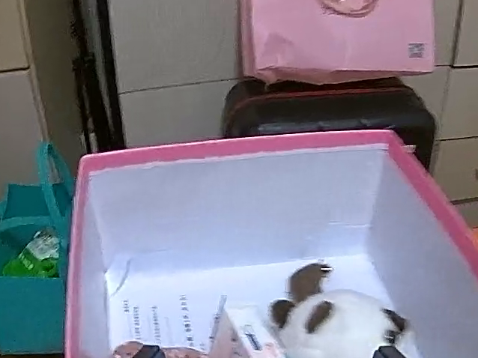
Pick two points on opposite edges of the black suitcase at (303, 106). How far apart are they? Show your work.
True size ≈ 37.3 cm
Opposite edges: (228, 95), (435, 127)
Size in pixels = sqrt((435 - 228)^2 + (127 - 95)^2) = 209 px
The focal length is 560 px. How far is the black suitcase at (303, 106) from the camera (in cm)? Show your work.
Depth = focal length * true size / size in pixels = 560 * 37.3 / 209 = 99.9 cm
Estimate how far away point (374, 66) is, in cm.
90.6
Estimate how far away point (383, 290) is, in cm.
40.1
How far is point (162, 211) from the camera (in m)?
0.370
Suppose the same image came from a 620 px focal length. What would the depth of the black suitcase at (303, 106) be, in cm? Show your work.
Depth = focal length * true size / size in pixels = 620 * 37.3 / 209 = 110.7 cm
